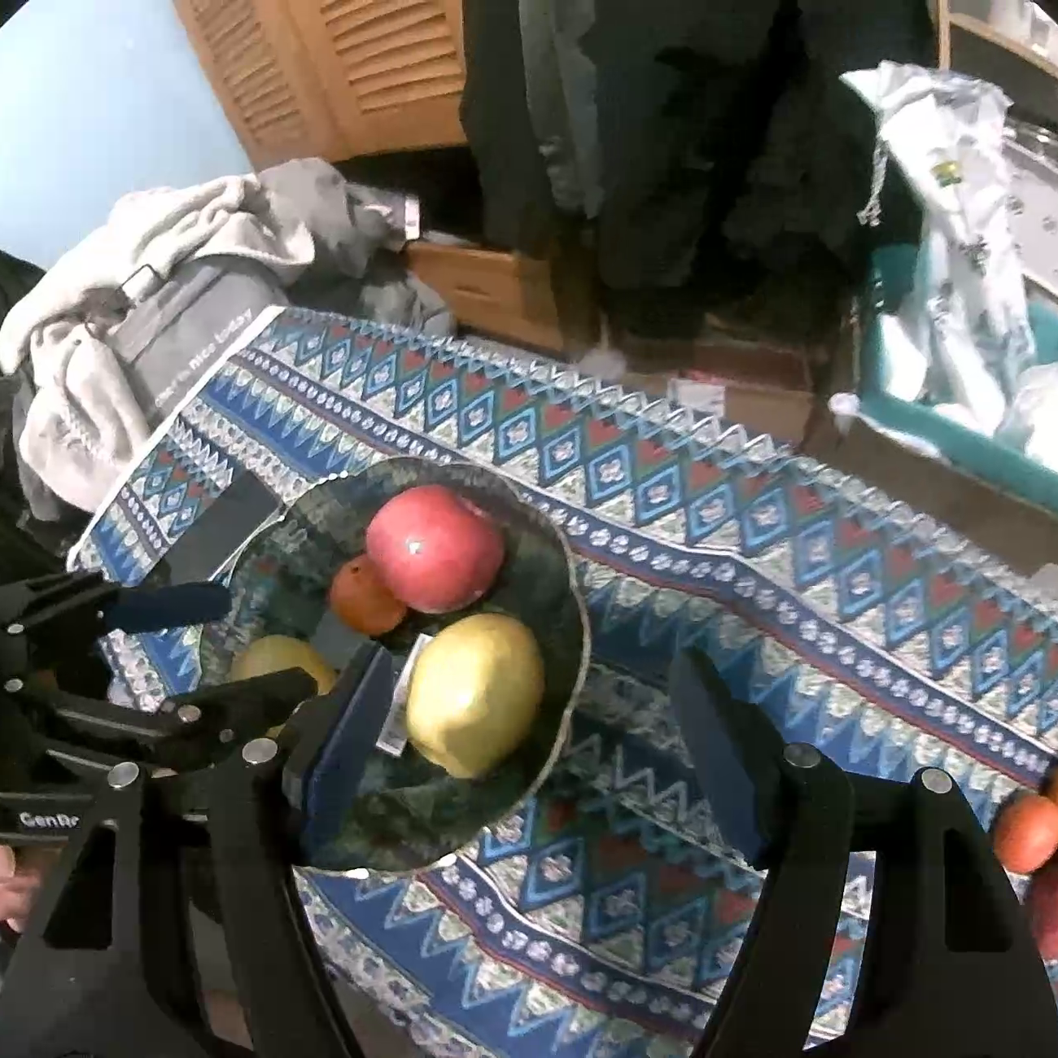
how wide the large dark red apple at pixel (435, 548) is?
7.2 cm
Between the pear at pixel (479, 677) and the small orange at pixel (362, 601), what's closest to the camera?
The pear
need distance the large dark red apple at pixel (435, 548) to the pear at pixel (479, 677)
7.2 cm
